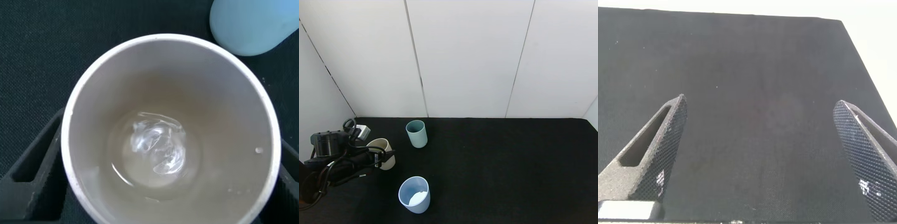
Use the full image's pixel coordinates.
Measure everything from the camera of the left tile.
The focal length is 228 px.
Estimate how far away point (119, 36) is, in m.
0.20
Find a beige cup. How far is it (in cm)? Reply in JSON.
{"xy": [229, 103], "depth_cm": 9.7}
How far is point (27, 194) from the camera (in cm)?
7.6
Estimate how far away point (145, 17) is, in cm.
20.5
